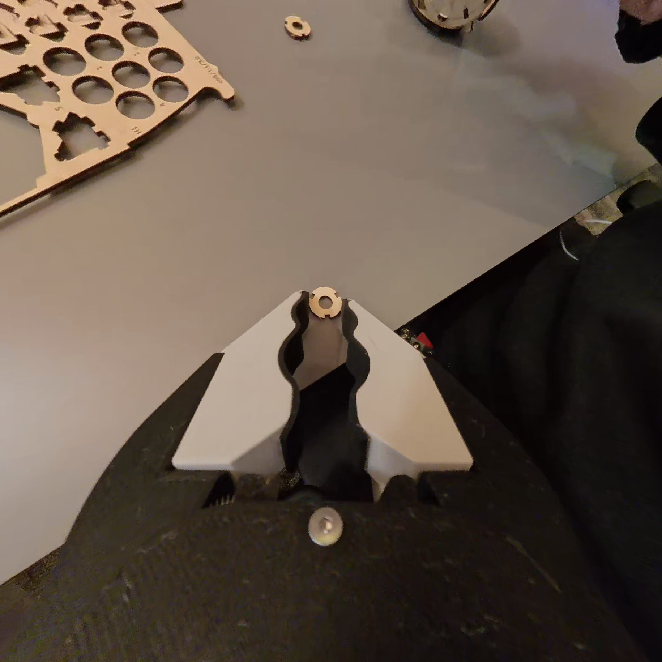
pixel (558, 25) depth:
289 mm
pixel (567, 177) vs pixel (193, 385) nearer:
pixel (193, 385)
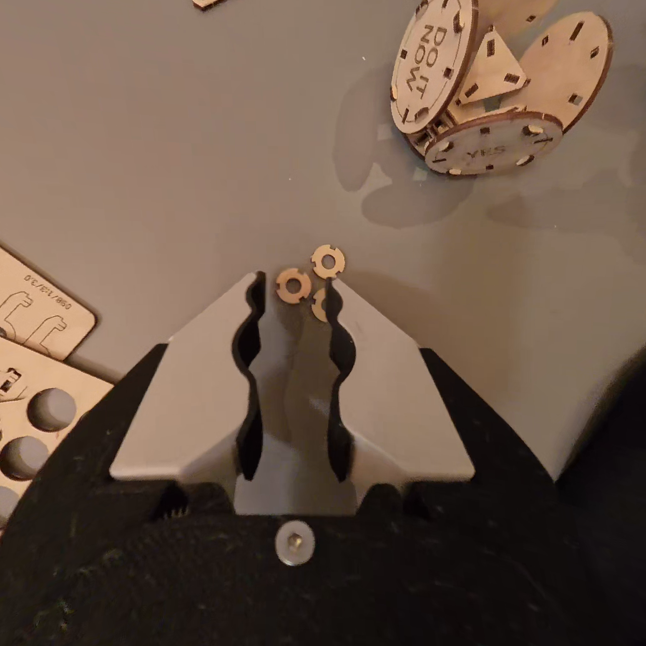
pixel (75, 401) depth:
134 mm
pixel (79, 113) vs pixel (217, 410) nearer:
pixel (217, 410)
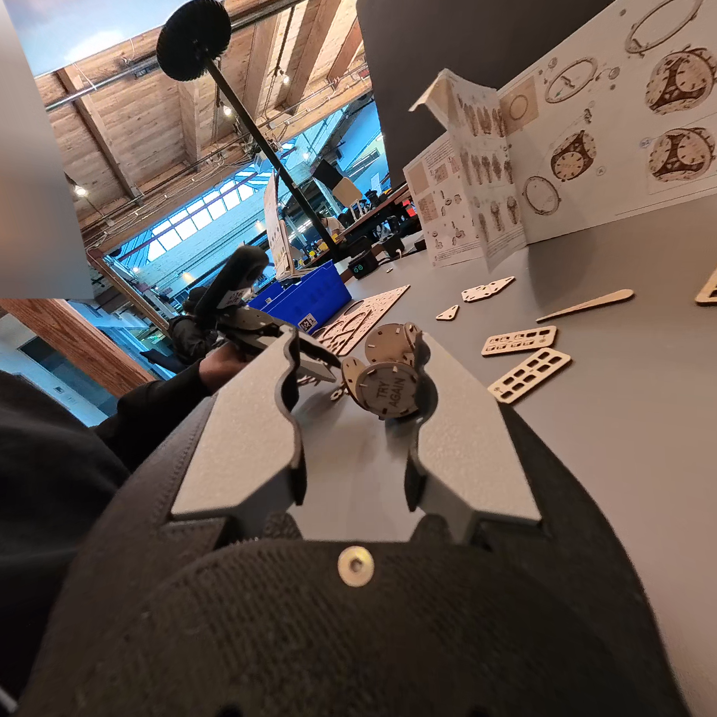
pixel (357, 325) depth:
530 mm
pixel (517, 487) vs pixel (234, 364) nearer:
pixel (517, 487)
